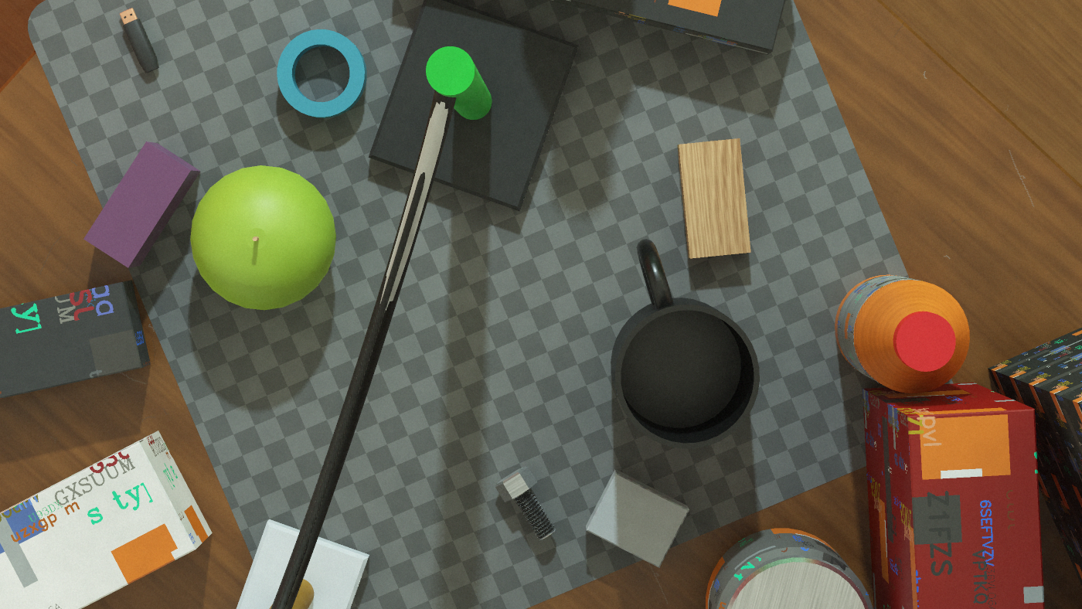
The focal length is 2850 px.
Query: Quick check: how far is the plug at pixel (139,41) from the mug at pixel (682,365)? Round it.
Result: 1 ft
Query: What depth would a depth sensor at the camera report for the plug at pixel (139,41)? Round it.
Result: 5 ft
Query: Please tell me the depth of the bolt at pixel (525,500) as seen from the camera. Round it.
Result: 5 ft
Query: What distance separates the block at pixel (714,198) from the camera? Round it.
Result: 5 ft
Query: In this picture, how far from the camera is the mug at pixel (682,365)? Round it.
Result: 5 ft
Query: How far is pixel (156,14) from me, looking through this camera? Round it.
Result: 5 ft
Query: What's the range from the camera to pixel (750,542)? Round it.
Result: 5 ft
